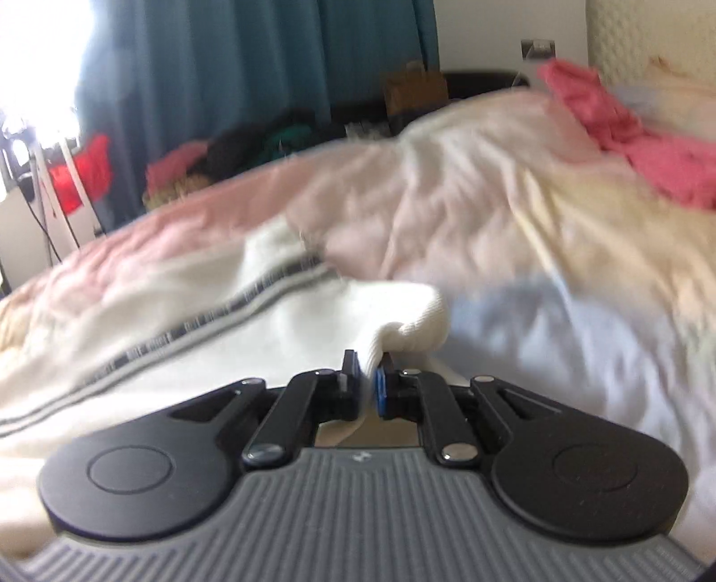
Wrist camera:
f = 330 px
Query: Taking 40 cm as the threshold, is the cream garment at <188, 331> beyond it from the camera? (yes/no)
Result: no
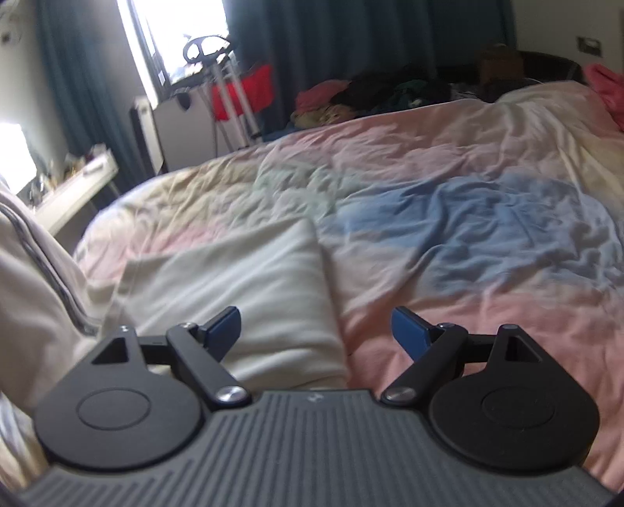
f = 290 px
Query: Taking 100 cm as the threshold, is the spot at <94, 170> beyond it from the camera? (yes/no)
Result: yes
